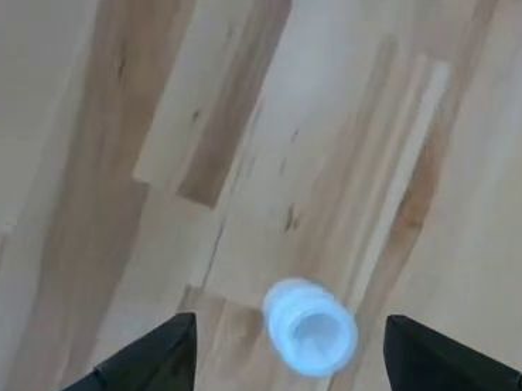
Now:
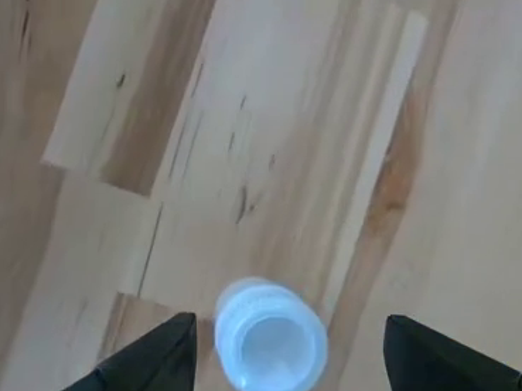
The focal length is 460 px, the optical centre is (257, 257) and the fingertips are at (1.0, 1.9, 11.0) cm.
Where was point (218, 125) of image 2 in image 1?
[272, 154]
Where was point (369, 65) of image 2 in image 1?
[399, 108]
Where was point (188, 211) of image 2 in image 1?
[246, 222]
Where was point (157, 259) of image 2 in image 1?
[220, 260]
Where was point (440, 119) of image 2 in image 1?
[456, 154]
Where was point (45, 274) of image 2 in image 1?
[131, 268]
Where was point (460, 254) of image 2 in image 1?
[467, 265]
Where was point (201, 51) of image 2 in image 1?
[260, 95]
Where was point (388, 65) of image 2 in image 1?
[415, 108]
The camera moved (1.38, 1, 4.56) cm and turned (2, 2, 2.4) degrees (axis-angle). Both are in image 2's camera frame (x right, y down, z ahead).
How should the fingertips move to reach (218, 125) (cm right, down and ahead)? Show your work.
In image 1: (272, 154)
Lens distortion: small
With the camera's turn undone = (272, 154) rotated by (-2, -2, -2.4) degrees = (252, 171)
Disparity in y = 171 - 125 = 46 px
Pixels from centre = 171 - 257 = -86 px
Depth = (focal length × move down - pixels from centre × move ahead) / disparity = (460 × 1 - (-86) × 4.56) / 46 = (460 - (-392.16)) / 46 = 852.16 / 46 = 18.5 cm
Right of the camera = (x - centre x) × depth / focal length = (218 - 257) × 18.5 / 460 = -1.6 cm
Down from the camera = (y - centre y) × depth / focal length = (125 - 257) × 18.5 / 460 = -5.3 cm
From the fingertips = (right, down, depth) - fingertips = (-1.6, -5.3, 18.5) - (1.0, 1.9, 11.0) = (-2.6, -7.2, 7.5) cm
Between the fingers? no
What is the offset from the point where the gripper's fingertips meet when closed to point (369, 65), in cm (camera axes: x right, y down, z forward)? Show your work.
In image 1: (399, 108)
Lens distortion: small
With the camera's turn undone = (399, 108) rotated by (-2, -2, -2.4) degrees = (374, 122)
Disparity in y = 122 - 65 = 57 px
Pixels from centre = 122 - 257 = -135 px
Depth = (focal length × move down - pixels from centre × move ahead) / disparity = (460 × 1 - (-135) × 4.56) / 57 = (460 - (-615.6)) / 57 = 1075.6 / 57 = 18.9 cm
Right of the camera = (x - centre x) × depth / focal length = (369 - 257) × 18.9 / 460 = 4.6 cm
Down from the camera = (y - centre y) × depth / focal length = (65 - 257) × 18.9 / 460 = -7.9 cm
From the fingertips = (right, down, depth) - fingertips = (4.6, -7.9, 18.9) - (1.0, 1.9, 11.0) = (3.6, -9.8, 7.9) cm
Between the fingers? no
